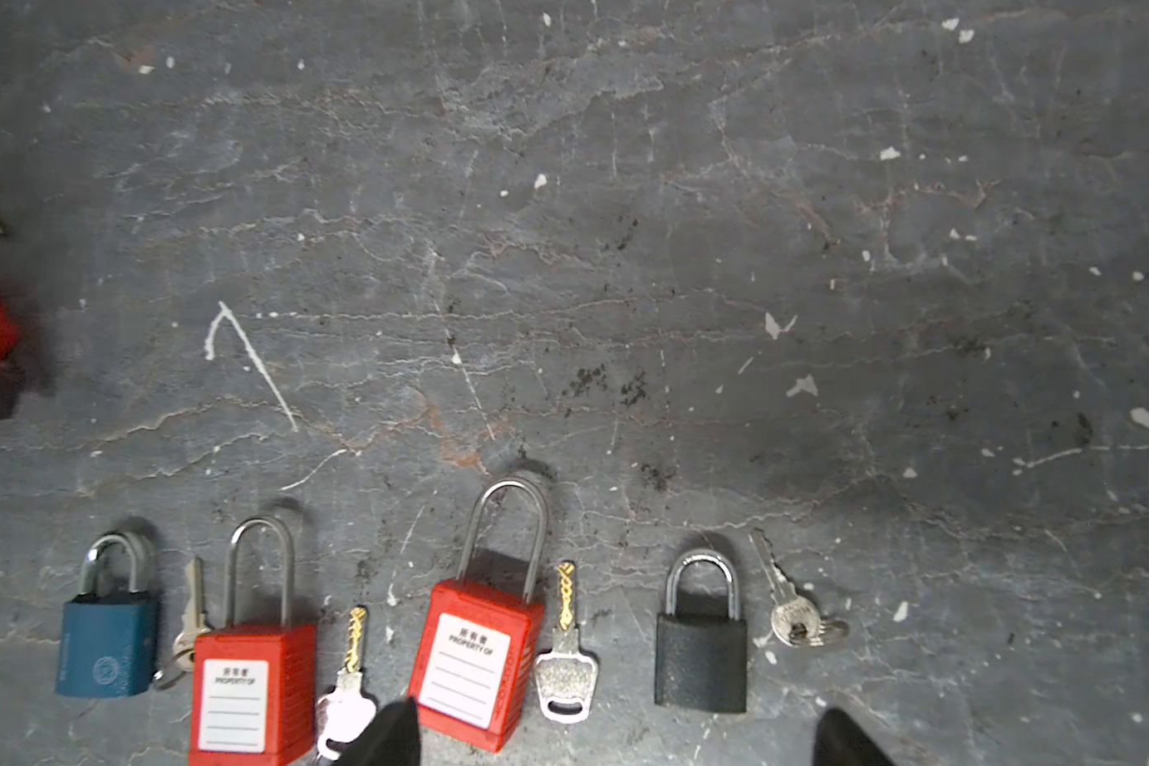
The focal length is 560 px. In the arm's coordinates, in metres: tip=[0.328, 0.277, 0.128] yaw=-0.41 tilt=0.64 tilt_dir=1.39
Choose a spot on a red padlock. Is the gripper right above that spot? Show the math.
Red padlock: at (476, 655)
Going straight down, the gripper lands at: (660, 611)
Gap right in the picture ≈ -0.064 m
Gap up in the picture ≈ -0.014 m
Picture right, in the arm's axes = (cos(yaw), sin(yaw)) = (cos(-0.41), sin(-0.41)) = (0.917, -0.399)
Picture up, in the arm's axes = (-sin(yaw), cos(yaw)) = (0.399, 0.917)
Move = gap right × picture right + gap up × picture up = -0.064 × (0.917, -0.399) + (-0.014) × (0.399, 0.917) = (-0.064, 0.013) m
New position = tip + move = (0.328, 0.277) + (-0.064, 0.013) = (0.264, 0.290) m
Length of the move = √((-0.064)² + 0.013²) = 0.065 m
Lined up (within 0.02 m)? 0.065 ≥ 0.02, so no
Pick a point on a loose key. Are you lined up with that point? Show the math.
Loose key: at (563, 663)
Going straight down, the gripper lands at: (660, 611)
Gap right in the picture ≈ -0.037 m
Gap up in the picture ≈ -0.019 m
Picture right, in the arm's axes = (cos(yaw), sin(yaw)) = (cos(-0.41), sin(-0.41)) = (0.917, -0.399)
Picture up, in the arm's axes = (-sin(yaw), cos(yaw)) = (0.399, 0.917)
Move = gap right × picture right + gap up × picture up = -0.037 × (0.917, -0.399) + (-0.019) × (0.399, 0.917) = (-0.042, -0.003) m
New position = tip + move = (0.328, 0.277) + (-0.042, -0.003) = (0.286, 0.274) m
Length of the move = √((-0.042)² + (-0.003)²) = 0.042 m
Lined up (within 0.02 m)? 0.042 ≥ 0.02, so no
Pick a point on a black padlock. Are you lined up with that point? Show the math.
Black padlock: at (700, 655)
Going straight down, the gripper lands at: (660, 611)
Gap right in the picture ≈ 0.014 m
Gap up in the picture ≈ -0.012 m
Picture right, in the arm's axes = (cos(yaw), sin(yaw)) = (cos(-0.41), sin(-0.41)) = (0.917, -0.399)
Picture up, in the arm's axes = (-sin(yaw), cos(yaw)) = (0.399, 0.917)
Move = gap right × picture right + gap up × picture up = 0.014 × (0.917, -0.399) + (-0.012) × (0.399, 0.917) = (0.008, -0.017) m
New position = tip + move = (0.328, 0.277) + (0.008, -0.017) = (0.336, 0.260) m
Length of the move = √(0.008² + (-0.017)²) = 0.019 m
Lined up (within 0.02 m)? 0.019 < 0.02, so yes
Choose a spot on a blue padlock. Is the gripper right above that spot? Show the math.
Blue padlock: at (106, 642)
Going straight down, the gripper lands at: (660, 611)
Gap right in the picture ≈ -0.224 m
Gap up in the picture ≈ -0.016 m
Picture right, in the arm's axes = (cos(yaw), sin(yaw)) = (cos(-0.41), sin(-0.41)) = (0.917, -0.399)
Picture up, in the arm's axes = (-sin(yaw), cos(yaw)) = (0.399, 0.917)
Move = gap right × picture right + gap up × picture up = -0.224 × (0.917, -0.399) + (-0.016) × (0.399, 0.917) = (-0.212, 0.075) m
New position = tip + move = (0.328, 0.277) + (-0.212, 0.075) = (0.116, 0.352) m
Length of the move = √((-0.212)² + 0.075²) = 0.225 m
Lined up (within 0.02 m)? 0.225 ≥ 0.02, so no
